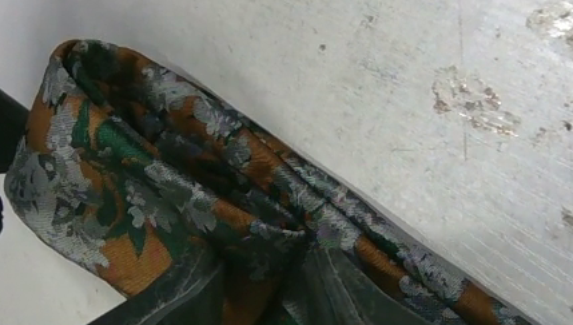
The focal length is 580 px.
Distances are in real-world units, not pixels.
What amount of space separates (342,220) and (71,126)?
74mm

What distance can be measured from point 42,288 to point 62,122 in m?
0.135

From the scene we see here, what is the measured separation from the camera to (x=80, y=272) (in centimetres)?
23.5

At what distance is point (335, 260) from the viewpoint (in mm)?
128

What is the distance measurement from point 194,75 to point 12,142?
0.073 m

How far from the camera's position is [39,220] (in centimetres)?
15.7

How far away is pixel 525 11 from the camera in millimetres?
124

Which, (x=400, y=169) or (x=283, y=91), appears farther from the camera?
(x=283, y=91)

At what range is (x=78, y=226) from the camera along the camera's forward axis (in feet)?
0.504

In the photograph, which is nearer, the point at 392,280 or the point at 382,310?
the point at 382,310

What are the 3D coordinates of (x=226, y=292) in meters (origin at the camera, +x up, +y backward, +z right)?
(-0.033, -0.147, -0.015)

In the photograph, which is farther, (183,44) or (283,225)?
(183,44)

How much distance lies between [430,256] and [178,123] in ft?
0.276

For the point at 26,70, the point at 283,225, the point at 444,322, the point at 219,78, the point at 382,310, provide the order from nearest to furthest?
the point at 382,310, the point at 444,322, the point at 283,225, the point at 219,78, the point at 26,70

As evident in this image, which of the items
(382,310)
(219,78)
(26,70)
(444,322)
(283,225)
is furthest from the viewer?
(26,70)

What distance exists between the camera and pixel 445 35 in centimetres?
13.6

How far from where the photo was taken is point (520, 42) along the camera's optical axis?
125 mm

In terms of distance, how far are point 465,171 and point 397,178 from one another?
0.017 metres

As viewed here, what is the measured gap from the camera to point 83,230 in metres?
0.154

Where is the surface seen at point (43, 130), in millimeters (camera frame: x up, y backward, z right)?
(8, -152, -64)

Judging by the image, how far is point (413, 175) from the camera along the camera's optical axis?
140 mm

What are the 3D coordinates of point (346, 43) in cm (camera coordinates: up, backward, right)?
(3.1, -15.3, 1.6)
